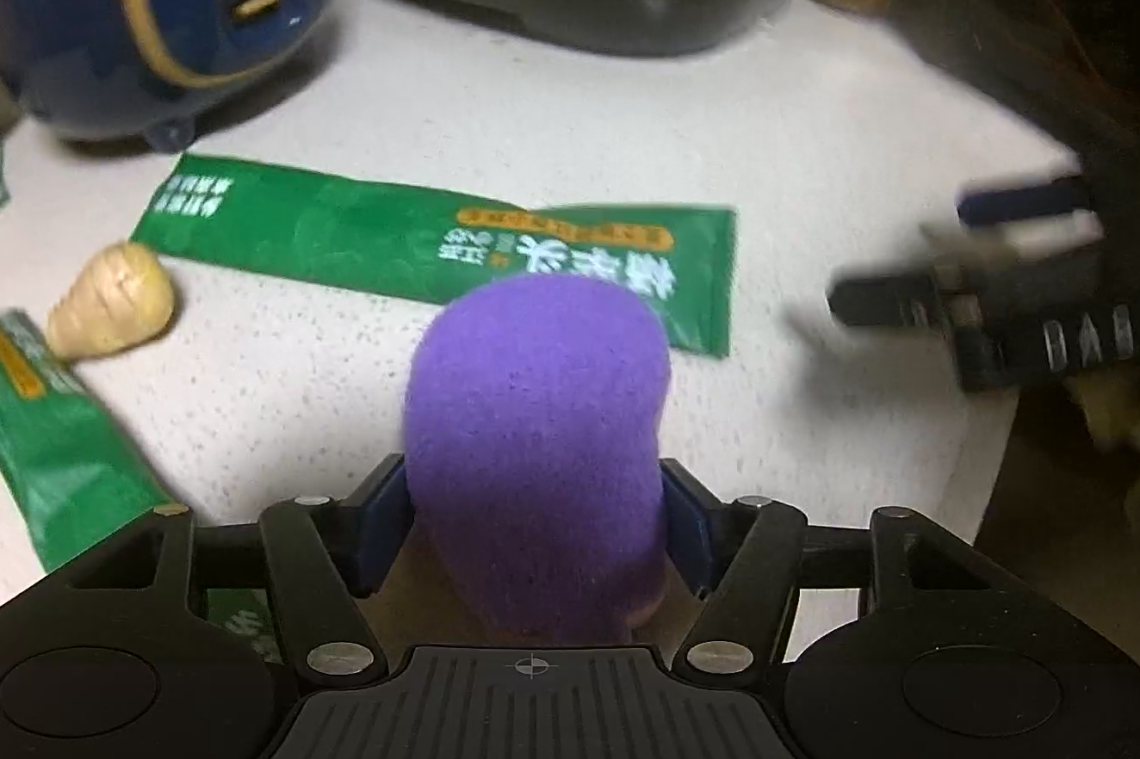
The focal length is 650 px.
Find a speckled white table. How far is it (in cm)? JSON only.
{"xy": [700, 136], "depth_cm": 29.2}
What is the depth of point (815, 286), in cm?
22.6
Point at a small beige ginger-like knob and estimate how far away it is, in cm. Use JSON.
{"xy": [114, 308], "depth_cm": 19.1}
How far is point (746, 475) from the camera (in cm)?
17.7
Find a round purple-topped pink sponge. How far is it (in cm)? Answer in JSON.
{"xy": [535, 435], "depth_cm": 14.3}
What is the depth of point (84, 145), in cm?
31.7
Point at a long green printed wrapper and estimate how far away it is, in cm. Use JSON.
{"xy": [388, 246], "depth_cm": 21.9}
